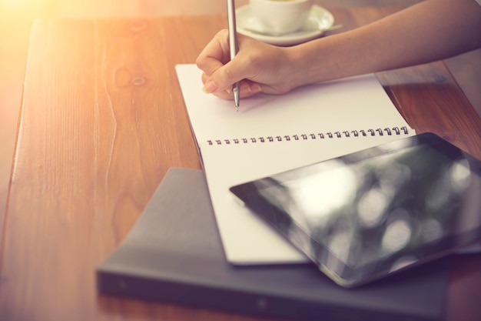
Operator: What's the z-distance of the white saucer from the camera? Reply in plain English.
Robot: It's roughly 115.9cm from the lens.
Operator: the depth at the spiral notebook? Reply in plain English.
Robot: It's 96.0cm away.
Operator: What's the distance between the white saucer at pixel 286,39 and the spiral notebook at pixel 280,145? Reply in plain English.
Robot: They're about 24.5cm apart.
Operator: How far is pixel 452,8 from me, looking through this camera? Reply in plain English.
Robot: Roughly 112.7cm.
